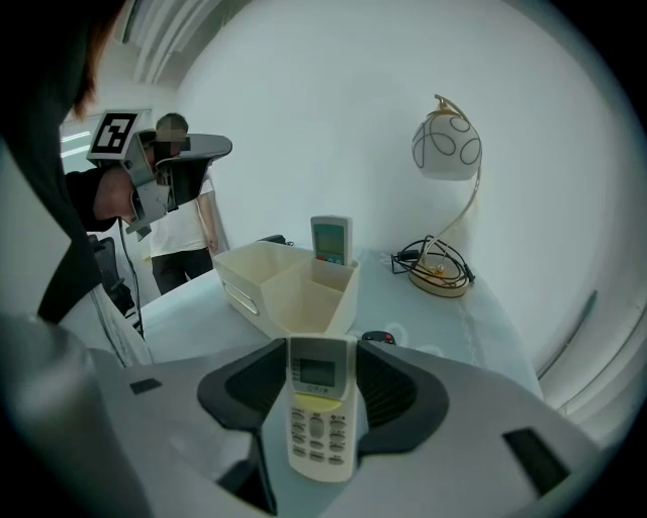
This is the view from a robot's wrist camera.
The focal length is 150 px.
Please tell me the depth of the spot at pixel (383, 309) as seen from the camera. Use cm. 26.4 centimetres.
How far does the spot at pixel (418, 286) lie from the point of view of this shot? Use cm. 31.5 centimetres.
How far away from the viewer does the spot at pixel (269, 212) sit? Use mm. 729 millimetres.
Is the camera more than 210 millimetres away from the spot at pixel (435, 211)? Yes.
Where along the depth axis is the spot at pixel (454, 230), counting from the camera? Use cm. 38.3 centimetres.
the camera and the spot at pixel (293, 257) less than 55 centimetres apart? Yes.
